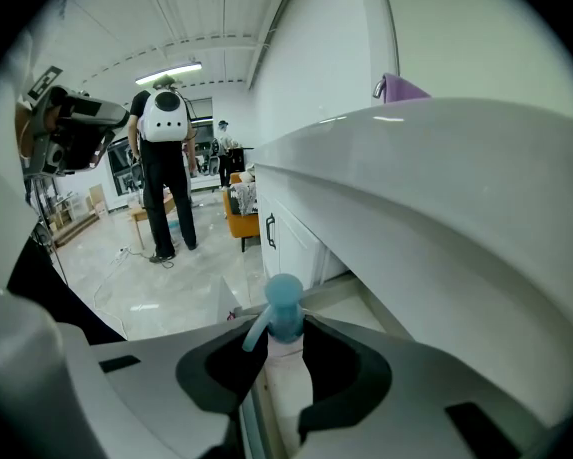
### What's the camera depth reading for the point at (175, 249)?
[A] 5 feet
[B] 3 feet
[C] 2 feet
[D] 1 foot
A

### Tell me the distance from the viewpoint to the point at (194, 250).
[A] 4 feet
[B] 8 feet
A

### Range to the point at (213, 200)?
[A] 10 feet
[B] 3 feet
[C] 6 feet
[D] 18 feet
A

### Say the depth of the point at (181, 245).
[A] 5 feet
[B] 3 feet
[C] 2 feet
[D] 7 feet
A

### Is distance camera to the point at (184, 312) smaller than 1.7 feet?
[A] No
[B] Yes
A

### Checking: how far is the point at (226, 247) from my camera right now?
[A] 10 feet
[B] 15 feet
[C] 5 feet
[D] 7 feet
C

### If I drew a straight line from the point at (181, 245) to the point at (226, 247), how long would it be?
[A] 2 feet
[B] 3 feet
A

